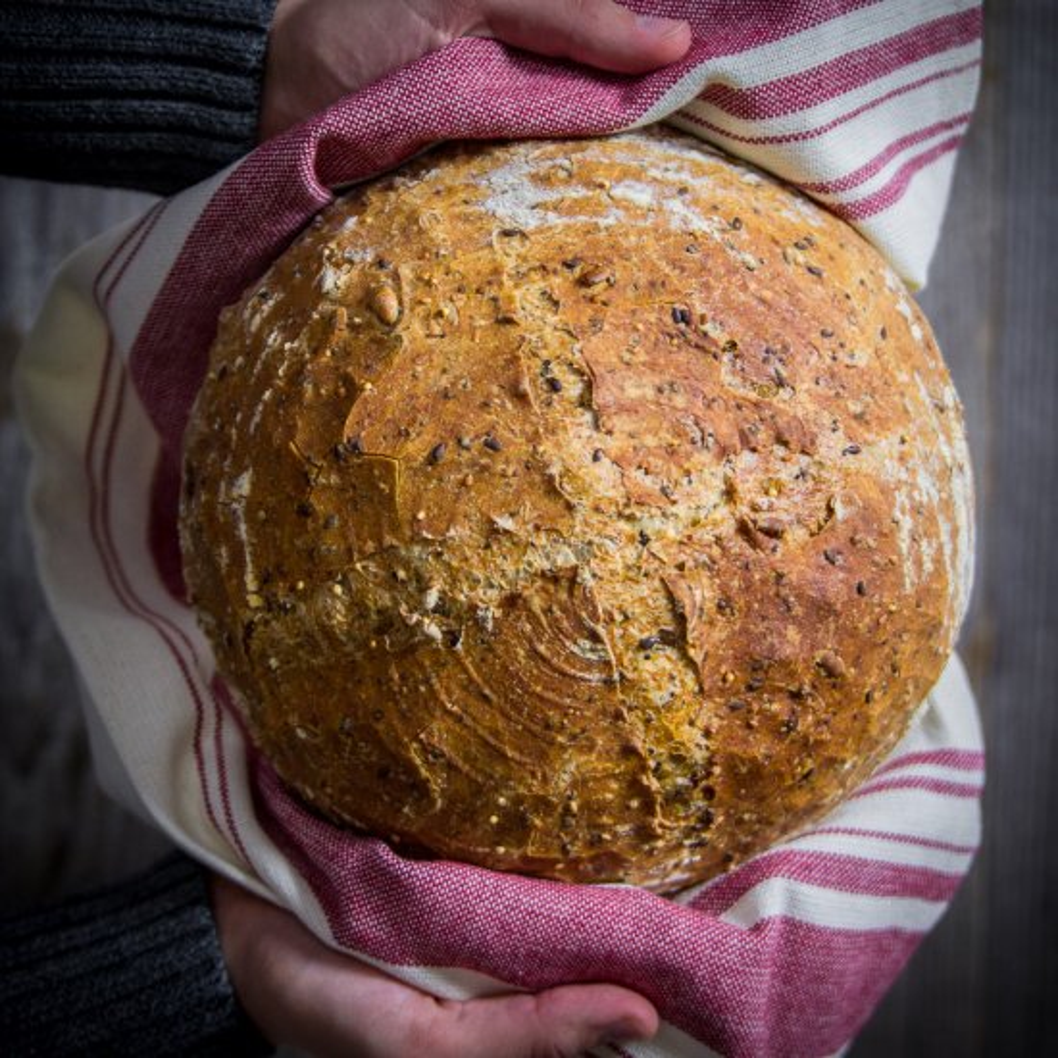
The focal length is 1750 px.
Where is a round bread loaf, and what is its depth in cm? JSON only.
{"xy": [579, 506], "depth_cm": 52.8}
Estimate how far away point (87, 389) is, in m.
0.718
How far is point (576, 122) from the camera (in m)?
0.581
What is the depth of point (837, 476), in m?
0.547
